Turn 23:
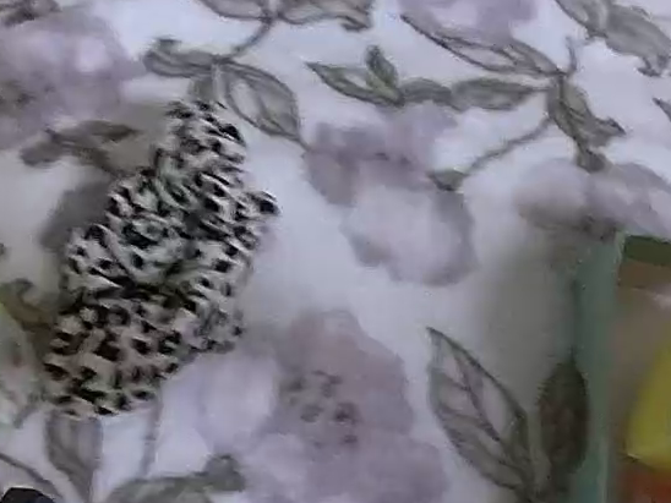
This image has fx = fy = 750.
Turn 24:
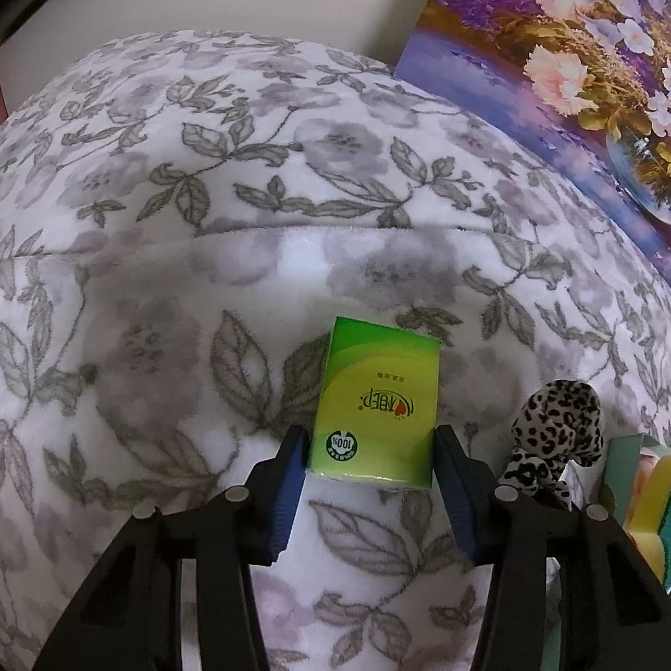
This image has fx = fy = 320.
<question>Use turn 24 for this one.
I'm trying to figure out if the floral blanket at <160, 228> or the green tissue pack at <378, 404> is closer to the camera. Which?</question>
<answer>green tissue pack</answer>
